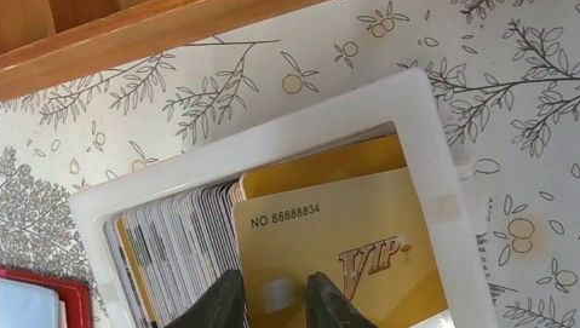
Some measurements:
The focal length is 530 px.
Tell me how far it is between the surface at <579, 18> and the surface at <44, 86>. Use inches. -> 9.3
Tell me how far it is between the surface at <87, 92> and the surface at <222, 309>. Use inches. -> 7.4
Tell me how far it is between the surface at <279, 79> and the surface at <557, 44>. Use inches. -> 4.1
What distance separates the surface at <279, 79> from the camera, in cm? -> 22.4
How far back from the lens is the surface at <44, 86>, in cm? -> 26.4
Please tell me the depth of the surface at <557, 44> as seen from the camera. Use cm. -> 18.6
